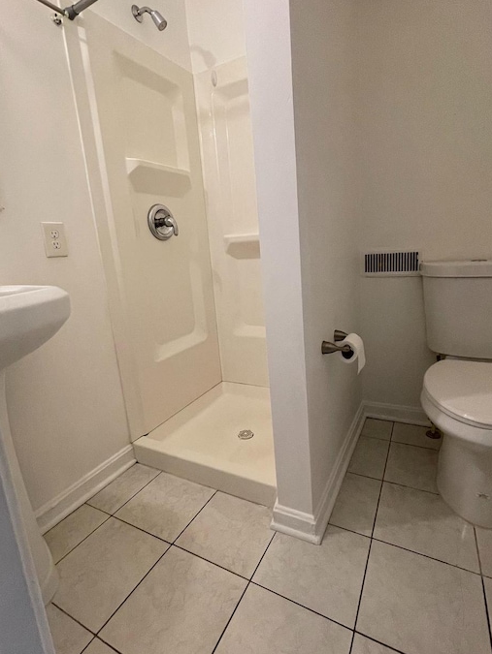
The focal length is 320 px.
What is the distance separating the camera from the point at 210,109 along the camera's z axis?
1676mm

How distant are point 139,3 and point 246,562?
7.46 ft

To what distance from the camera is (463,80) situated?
1210 mm

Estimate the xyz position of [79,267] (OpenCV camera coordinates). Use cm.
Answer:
(-65, -23, 124)

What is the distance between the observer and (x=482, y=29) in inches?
45.4

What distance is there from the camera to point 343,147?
46.8 inches

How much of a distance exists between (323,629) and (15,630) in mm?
808

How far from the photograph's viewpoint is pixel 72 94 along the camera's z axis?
1.15 meters

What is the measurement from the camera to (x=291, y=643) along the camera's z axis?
797 millimetres

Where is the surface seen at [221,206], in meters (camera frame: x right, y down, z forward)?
(-0.14, -0.69, 1.80)

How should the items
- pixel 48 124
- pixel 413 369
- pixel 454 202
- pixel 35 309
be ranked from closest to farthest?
pixel 35 309, pixel 48 124, pixel 454 202, pixel 413 369

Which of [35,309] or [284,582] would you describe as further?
[284,582]

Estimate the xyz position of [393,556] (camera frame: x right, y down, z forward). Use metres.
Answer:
(0.44, 0.69, 0.98)

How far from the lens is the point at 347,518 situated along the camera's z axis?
3.66 ft

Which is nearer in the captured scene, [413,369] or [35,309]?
[35,309]

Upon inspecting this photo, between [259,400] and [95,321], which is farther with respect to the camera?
[259,400]

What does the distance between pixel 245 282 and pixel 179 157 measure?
2.49ft

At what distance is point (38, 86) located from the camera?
1059mm

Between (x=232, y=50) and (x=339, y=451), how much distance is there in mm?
1993

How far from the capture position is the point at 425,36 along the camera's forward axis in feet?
4.01

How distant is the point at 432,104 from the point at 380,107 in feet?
0.65

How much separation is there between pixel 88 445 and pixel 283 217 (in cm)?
117

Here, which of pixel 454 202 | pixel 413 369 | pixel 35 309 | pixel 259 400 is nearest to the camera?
pixel 35 309
